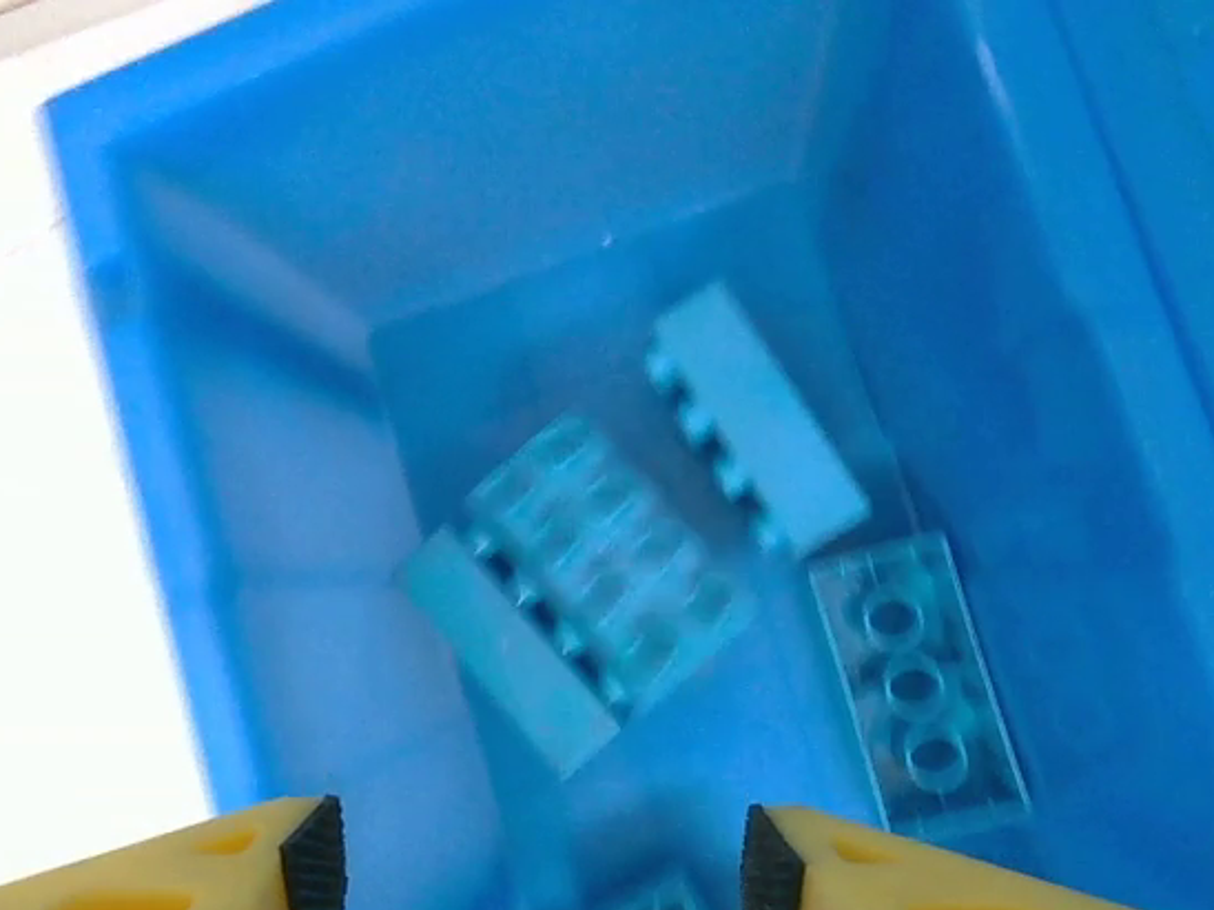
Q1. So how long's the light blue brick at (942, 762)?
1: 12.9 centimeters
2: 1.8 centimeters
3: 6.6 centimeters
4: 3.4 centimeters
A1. 3

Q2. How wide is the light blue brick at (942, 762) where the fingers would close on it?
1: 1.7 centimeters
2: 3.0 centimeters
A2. 2

